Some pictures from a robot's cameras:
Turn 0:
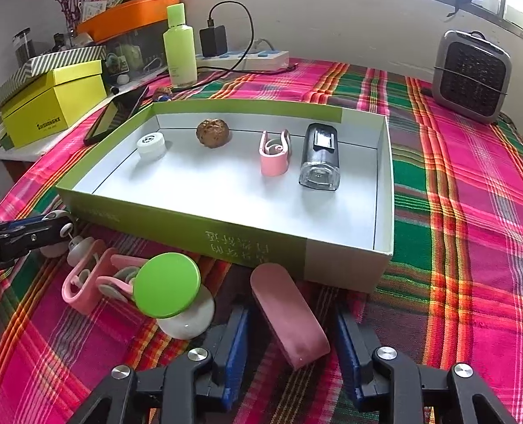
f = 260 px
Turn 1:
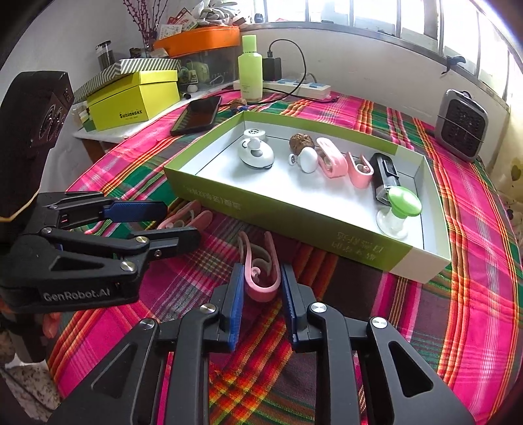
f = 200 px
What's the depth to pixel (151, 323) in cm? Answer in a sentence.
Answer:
Pixel (151, 323) has a depth from the camera of 6.3 cm.
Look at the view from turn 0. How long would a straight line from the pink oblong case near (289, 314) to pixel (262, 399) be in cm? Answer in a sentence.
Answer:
The distance of the pink oblong case near (289, 314) from pixel (262, 399) is about 4.2 cm.
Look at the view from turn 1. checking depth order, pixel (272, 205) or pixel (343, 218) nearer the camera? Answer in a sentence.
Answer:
Of the two, pixel (272, 205) and pixel (343, 218), the one nearest the camera is pixel (272, 205).
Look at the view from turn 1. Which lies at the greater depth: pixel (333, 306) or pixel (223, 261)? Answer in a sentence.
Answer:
Of the two, pixel (333, 306) and pixel (223, 261), the farther is pixel (223, 261).
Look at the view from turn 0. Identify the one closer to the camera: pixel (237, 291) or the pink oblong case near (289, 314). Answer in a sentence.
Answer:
In the comparison between pixel (237, 291) and the pink oblong case near (289, 314), the closer to the camera is the pink oblong case near (289, 314).
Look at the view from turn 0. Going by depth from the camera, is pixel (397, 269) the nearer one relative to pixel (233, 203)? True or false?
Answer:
true
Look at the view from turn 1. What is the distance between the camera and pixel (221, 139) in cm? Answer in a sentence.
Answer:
The camera sees pixel (221, 139) at a depth of 22.4 cm.
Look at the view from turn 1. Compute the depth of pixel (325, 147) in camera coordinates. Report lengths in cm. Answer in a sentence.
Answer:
From the lens, pixel (325, 147) is about 18.8 cm away.
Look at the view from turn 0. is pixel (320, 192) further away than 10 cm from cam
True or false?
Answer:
true
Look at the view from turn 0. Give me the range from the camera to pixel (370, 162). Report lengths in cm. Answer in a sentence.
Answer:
The photo places pixel (370, 162) at a depth of 19.8 cm.
